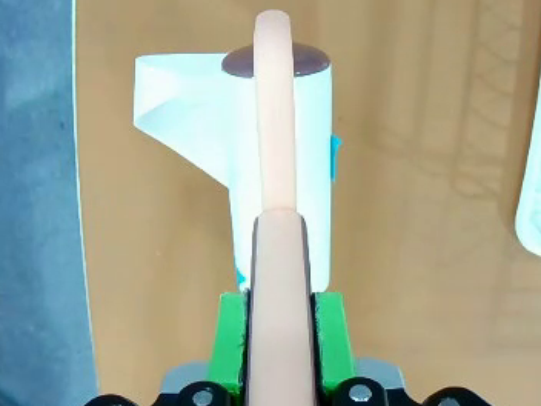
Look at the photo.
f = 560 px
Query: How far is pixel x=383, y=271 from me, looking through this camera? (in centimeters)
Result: 42.5 centimeters
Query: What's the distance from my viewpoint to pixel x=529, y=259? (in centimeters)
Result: 41.9 centimeters
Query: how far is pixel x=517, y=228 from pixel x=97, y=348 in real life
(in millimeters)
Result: 359 millimeters
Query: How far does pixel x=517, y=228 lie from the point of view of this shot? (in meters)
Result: 0.403 meters
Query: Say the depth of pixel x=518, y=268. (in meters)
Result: 0.422 meters
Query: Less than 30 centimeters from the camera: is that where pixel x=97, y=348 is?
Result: no
